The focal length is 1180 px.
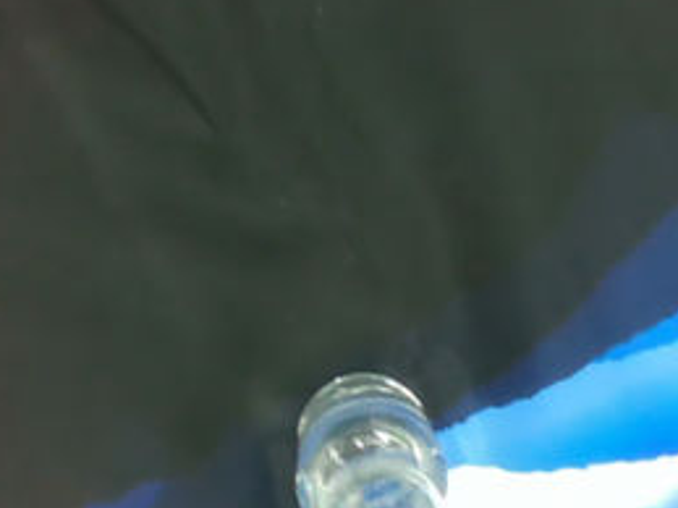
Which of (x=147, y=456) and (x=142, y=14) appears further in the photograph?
(x=147, y=456)

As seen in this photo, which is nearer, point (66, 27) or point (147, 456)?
point (66, 27)

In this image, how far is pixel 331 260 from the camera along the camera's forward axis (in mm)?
399

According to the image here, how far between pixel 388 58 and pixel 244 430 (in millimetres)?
136

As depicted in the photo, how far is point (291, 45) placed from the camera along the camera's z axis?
385 millimetres

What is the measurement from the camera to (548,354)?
0.408 metres

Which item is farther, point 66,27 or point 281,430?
point 281,430

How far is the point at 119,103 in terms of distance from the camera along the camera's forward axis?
0.387 meters

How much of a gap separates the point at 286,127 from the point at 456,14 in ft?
0.219

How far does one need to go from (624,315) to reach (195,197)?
0.153 meters

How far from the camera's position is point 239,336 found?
1.320 ft

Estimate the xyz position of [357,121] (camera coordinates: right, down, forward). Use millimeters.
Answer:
(6, -44, 390)

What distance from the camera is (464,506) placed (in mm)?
416

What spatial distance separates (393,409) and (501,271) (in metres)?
0.063

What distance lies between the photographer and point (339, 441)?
13.73 inches

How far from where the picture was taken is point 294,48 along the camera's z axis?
385 mm

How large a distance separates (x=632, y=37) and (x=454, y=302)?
10.6cm

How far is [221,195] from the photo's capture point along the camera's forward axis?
0.393 metres

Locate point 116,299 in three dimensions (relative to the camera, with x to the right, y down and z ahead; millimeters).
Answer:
(-75, 15, 399)

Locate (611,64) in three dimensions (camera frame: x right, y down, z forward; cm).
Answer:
(9.1, -6.3, 39.1)
